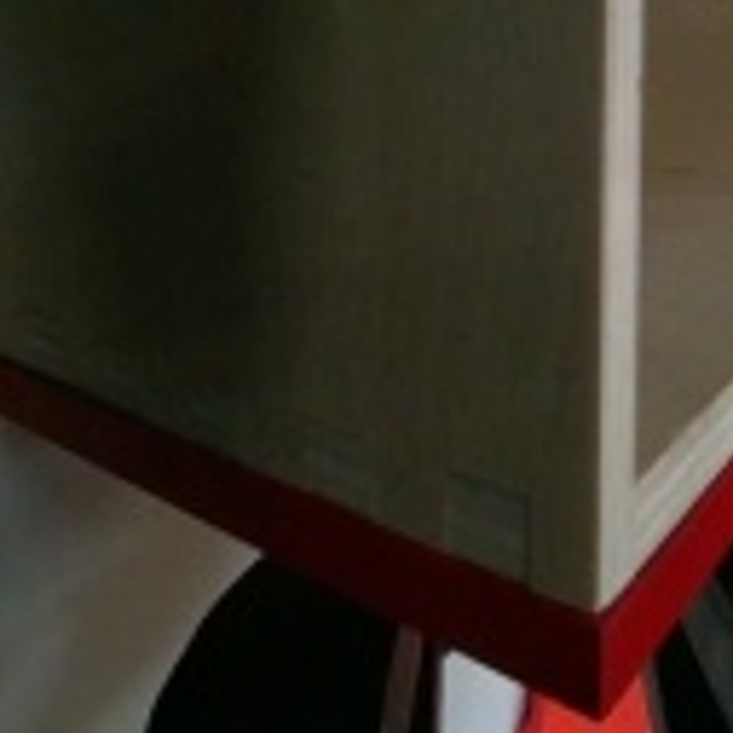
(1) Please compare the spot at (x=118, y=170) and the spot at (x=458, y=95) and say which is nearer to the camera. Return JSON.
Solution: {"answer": "spot at (x=458, y=95)"}
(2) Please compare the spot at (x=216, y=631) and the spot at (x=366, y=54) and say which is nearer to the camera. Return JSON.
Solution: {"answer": "spot at (x=366, y=54)"}
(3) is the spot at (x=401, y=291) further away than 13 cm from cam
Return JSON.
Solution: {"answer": false}
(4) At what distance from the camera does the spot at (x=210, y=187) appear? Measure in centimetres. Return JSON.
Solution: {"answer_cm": 7.9}
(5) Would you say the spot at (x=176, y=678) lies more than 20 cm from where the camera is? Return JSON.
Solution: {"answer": false}
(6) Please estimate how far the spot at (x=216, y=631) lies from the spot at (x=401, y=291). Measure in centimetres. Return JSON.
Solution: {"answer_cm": 3.4}
